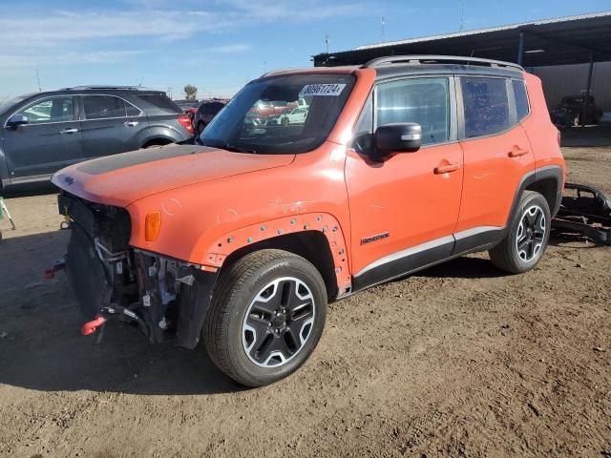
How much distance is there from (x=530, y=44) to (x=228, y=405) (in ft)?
90.7

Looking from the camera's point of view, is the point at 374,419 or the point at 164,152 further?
the point at 164,152

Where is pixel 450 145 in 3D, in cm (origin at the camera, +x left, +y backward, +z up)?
(-112, -386, 65)

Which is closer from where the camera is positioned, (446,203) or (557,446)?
(557,446)

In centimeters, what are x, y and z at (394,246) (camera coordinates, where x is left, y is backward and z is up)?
(-64, -357, -13)

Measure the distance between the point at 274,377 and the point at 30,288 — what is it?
9.28ft

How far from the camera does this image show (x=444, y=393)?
115 inches

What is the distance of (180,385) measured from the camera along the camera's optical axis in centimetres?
311

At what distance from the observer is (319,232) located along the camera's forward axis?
3.10 meters

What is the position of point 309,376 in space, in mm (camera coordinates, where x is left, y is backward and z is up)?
(-27, -3164, -939)

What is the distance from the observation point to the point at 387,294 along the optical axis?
14.5ft

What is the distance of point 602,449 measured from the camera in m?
2.44

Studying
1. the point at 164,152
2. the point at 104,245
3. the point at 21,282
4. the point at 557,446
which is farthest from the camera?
the point at 21,282

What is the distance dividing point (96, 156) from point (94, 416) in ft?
24.1

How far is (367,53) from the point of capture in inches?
1029

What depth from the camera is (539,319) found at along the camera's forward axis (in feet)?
12.6

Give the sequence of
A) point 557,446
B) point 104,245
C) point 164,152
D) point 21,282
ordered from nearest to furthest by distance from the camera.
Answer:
1. point 557,446
2. point 104,245
3. point 164,152
4. point 21,282

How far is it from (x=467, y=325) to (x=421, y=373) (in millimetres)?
827

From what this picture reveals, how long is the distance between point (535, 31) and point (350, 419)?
22.6 m

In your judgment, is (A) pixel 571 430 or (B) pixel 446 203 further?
(B) pixel 446 203

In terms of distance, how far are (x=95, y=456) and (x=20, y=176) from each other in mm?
7401

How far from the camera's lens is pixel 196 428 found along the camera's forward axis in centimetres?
269

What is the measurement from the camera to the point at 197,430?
267 cm
